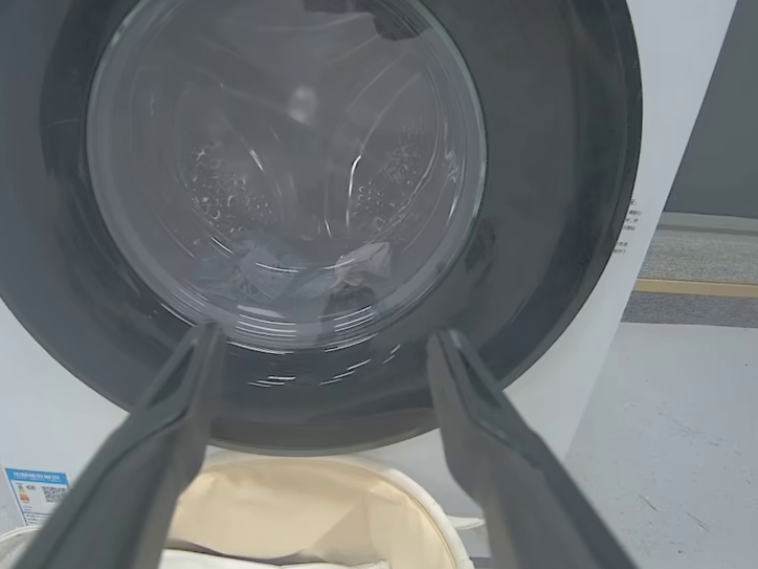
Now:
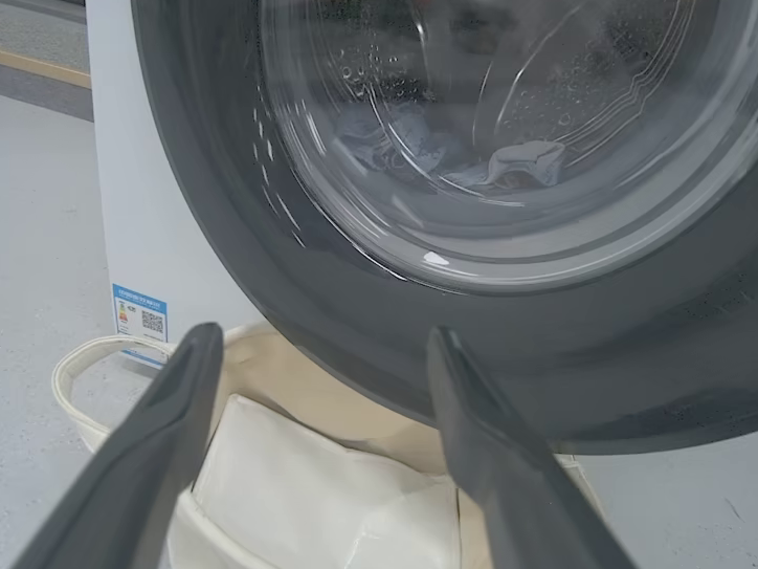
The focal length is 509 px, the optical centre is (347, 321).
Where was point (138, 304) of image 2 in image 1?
[37, 481]
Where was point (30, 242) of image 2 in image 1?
out of view
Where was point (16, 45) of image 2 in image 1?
out of view
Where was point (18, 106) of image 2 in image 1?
out of view
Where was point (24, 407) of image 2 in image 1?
out of view
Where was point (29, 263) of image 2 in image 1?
out of view
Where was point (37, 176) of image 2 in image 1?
out of view
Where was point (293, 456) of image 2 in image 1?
out of view
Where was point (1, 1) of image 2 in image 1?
out of view
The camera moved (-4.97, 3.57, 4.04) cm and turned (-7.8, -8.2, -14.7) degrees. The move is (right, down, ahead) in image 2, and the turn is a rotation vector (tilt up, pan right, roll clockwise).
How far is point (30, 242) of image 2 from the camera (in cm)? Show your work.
In image 1: out of view, so can't triangulate
Estimated depth ≈ 85.9 cm
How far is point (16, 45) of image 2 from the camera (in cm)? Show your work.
In image 1: out of view, so can't triangulate
Estimated depth ≈ 126.1 cm
